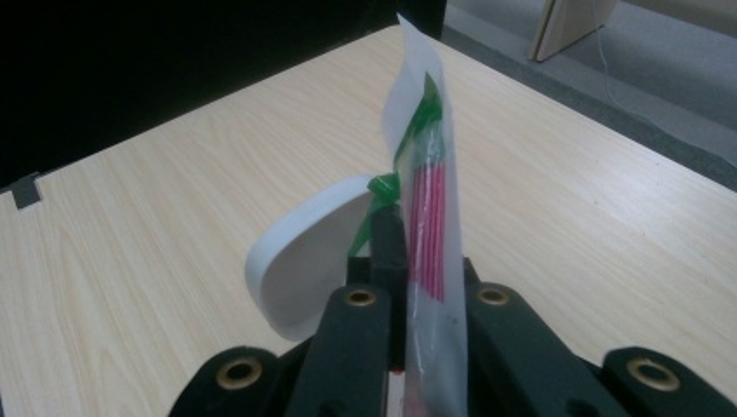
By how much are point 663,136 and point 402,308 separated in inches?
65.02

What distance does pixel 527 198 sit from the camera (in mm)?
369

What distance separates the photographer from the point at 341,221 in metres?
0.15

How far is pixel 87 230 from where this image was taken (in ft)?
1.17

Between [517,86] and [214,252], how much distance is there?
41.0 centimetres

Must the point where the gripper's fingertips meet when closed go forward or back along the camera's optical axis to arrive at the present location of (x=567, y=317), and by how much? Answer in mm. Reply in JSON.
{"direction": "forward", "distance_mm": 183}

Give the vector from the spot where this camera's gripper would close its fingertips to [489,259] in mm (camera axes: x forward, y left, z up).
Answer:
(216, -97, -39)

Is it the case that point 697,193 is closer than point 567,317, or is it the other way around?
point 567,317

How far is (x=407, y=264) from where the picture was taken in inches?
3.15

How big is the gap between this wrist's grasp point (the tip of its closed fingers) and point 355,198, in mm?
38

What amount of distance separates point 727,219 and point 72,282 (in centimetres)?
59.3

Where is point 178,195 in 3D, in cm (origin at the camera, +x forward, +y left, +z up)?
(38.1, 19.1, 1.3)

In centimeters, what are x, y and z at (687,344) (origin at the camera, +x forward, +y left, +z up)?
(28.1, -24.0, -10.3)

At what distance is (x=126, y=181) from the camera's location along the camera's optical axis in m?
0.40

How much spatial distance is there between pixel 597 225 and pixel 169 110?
2.089ft

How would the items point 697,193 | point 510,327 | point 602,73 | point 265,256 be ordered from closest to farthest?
point 510,327 < point 265,256 < point 697,193 < point 602,73

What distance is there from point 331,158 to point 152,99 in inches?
15.07

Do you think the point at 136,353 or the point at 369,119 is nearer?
the point at 136,353

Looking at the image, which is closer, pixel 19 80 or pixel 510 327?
pixel 510 327

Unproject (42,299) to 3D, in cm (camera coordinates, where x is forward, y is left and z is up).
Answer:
(31.4, 27.2, -7.7)

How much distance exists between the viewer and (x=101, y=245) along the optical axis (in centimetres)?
34.6

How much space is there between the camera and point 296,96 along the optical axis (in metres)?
0.48

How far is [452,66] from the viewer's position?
20.12 inches

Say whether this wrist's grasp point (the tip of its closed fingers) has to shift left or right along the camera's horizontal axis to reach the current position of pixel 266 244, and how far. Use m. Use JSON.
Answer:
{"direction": "left", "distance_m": 0.045}

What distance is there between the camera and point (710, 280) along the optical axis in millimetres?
313

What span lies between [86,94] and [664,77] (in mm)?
1949

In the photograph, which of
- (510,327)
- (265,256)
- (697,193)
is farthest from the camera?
(697,193)
